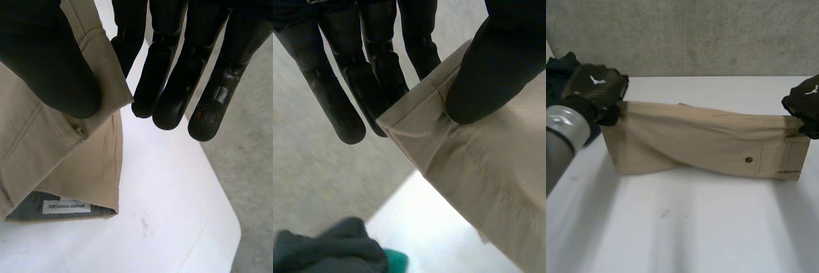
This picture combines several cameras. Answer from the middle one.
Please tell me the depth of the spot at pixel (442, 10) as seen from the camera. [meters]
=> 0.748 m
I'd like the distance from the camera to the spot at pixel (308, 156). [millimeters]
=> 621 mm
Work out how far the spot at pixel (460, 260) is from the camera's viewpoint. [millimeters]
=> 340 mm
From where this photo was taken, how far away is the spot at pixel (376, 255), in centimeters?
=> 42.0 cm
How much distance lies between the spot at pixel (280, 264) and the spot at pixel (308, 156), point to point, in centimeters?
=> 31.7 cm
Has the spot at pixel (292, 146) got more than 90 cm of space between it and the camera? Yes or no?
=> no
